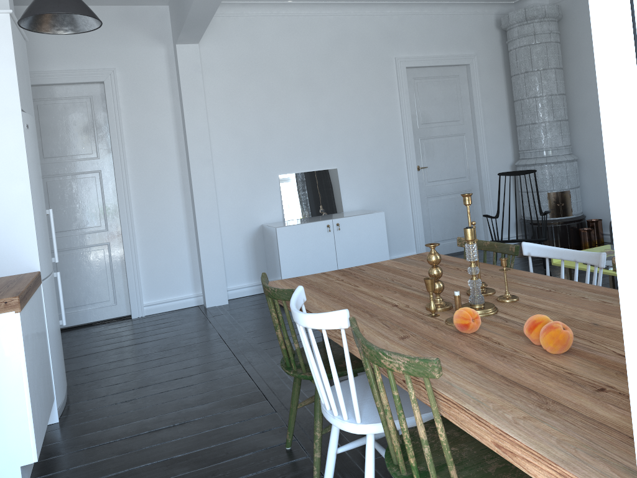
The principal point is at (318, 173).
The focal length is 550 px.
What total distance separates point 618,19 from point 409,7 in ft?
20.6

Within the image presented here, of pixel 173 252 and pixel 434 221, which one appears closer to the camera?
pixel 173 252

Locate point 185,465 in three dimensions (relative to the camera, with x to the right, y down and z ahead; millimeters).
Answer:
(-616, 1344, 2527)

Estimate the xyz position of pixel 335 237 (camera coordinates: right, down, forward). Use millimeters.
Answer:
(175, 653, 5615)

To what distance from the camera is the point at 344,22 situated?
20.7ft

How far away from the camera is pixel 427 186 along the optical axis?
265 inches

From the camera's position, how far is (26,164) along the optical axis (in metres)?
3.12

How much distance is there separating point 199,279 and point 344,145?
2.17m

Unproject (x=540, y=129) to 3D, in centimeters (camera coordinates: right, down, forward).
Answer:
(268, -53, 660)

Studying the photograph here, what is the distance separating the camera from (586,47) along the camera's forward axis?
21.4 ft

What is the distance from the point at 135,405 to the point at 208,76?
346 cm

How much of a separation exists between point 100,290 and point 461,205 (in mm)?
4282

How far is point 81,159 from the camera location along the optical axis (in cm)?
535

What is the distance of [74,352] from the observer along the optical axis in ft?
14.7

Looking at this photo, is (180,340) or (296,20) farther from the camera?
(296,20)

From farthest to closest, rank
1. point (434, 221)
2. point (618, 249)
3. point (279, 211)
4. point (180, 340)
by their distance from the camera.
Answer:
1. point (434, 221)
2. point (279, 211)
3. point (180, 340)
4. point (618, 249)

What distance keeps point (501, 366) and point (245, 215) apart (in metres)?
4.57

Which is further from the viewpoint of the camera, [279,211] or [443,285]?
[279,211]

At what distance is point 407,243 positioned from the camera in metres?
6.55

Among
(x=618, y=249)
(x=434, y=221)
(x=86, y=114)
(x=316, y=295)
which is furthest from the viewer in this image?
(x=434, y=221)

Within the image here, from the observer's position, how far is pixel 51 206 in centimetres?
524

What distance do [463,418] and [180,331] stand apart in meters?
3.91

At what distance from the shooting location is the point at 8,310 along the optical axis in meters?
2.39
